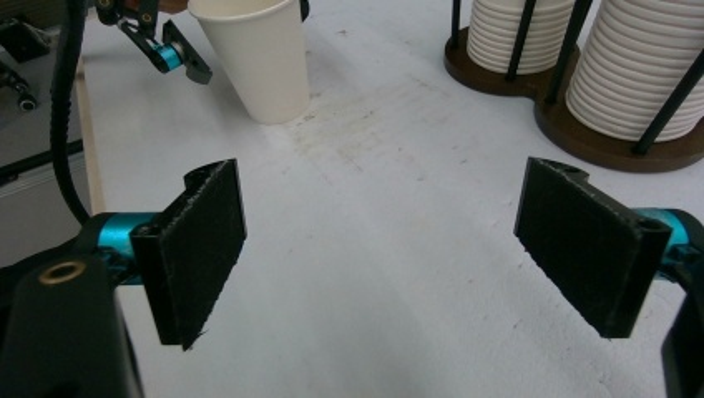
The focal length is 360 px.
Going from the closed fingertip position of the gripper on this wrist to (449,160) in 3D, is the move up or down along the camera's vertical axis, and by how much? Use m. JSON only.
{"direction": "up", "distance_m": 0.033}

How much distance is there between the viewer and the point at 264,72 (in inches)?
9.91

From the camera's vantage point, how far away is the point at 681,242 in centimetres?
7.4

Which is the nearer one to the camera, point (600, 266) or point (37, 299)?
point (37, 299)

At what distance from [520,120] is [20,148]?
1921 millimetres

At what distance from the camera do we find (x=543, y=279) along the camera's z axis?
0.601 ft

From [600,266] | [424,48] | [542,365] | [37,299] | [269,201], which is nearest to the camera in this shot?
[37,299]

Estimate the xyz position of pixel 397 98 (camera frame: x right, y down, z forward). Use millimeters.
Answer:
(38, -82, 296)

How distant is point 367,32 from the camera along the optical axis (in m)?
0.377

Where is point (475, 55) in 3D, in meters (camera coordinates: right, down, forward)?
(0.101, -0.116, 0.292)

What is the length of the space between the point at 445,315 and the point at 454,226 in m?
0.054

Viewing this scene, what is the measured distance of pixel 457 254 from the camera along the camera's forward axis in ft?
0.651

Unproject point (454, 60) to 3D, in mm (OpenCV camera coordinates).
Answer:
(86, -116, 302)

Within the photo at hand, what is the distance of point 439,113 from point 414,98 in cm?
2.8

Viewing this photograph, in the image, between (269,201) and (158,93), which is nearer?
(269,201)

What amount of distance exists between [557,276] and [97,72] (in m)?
0.478

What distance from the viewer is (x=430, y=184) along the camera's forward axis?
0.232 meters

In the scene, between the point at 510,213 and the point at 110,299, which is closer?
the point at 110,299

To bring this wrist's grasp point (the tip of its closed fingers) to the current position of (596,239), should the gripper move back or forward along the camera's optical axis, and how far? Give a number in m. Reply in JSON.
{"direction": "back", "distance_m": 0.033}

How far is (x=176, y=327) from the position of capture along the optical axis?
0.239ft

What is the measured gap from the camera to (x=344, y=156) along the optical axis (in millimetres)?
259

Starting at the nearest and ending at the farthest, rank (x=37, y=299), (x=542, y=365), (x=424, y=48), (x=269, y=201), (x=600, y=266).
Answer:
(x=37, y=299)
(x=600, y=266)
(x=542, y=365)
(x=269, y=201)
(x=424, y=48)

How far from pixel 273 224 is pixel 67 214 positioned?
4.322ft

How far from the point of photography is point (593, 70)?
0.216 m

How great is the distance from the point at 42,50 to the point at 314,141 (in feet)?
9.020

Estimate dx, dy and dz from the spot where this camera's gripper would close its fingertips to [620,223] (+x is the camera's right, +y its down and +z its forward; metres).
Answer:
(0.046, -0.002, -0.040)

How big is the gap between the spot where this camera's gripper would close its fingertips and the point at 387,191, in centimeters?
12.3
